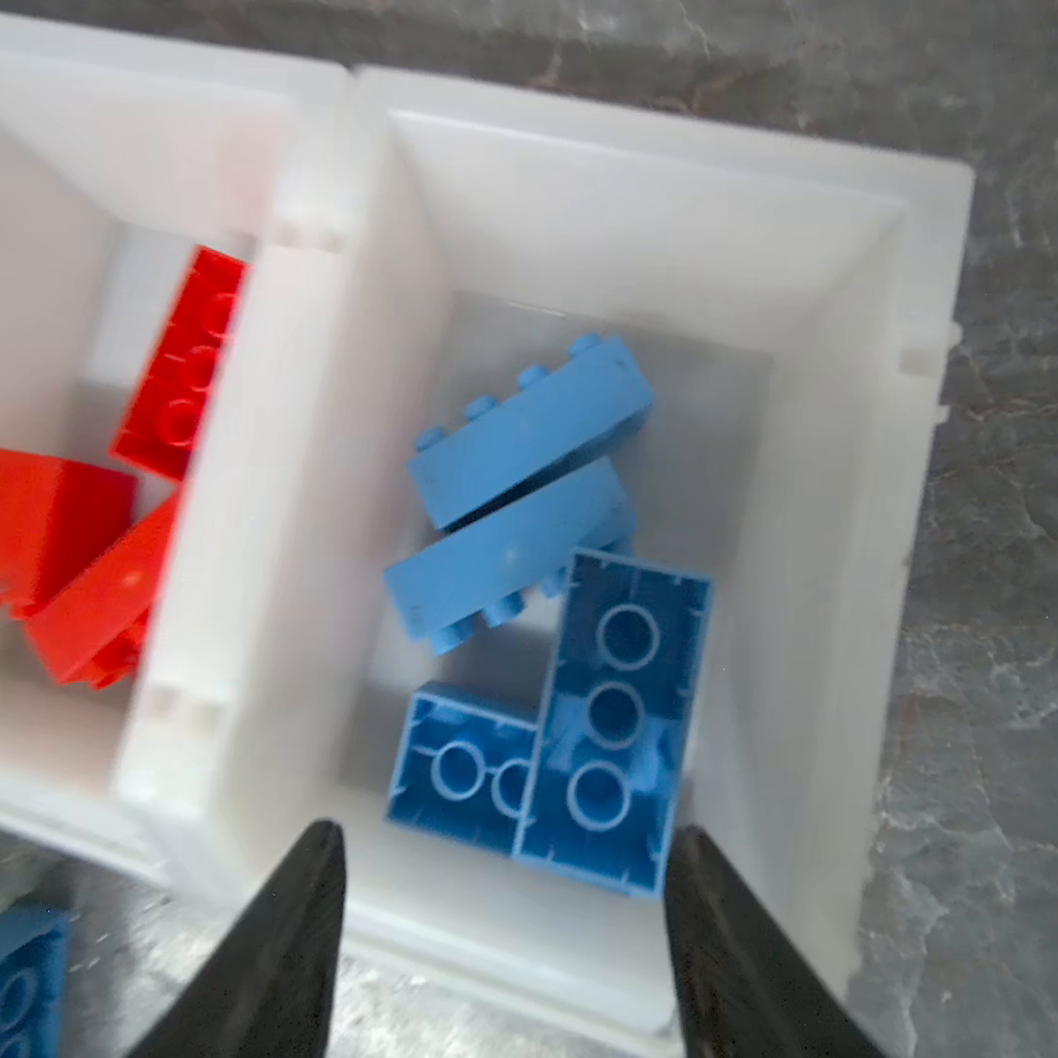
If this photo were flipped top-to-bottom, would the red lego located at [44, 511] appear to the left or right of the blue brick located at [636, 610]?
left
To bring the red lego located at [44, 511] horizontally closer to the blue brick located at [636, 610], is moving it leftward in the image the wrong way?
yes
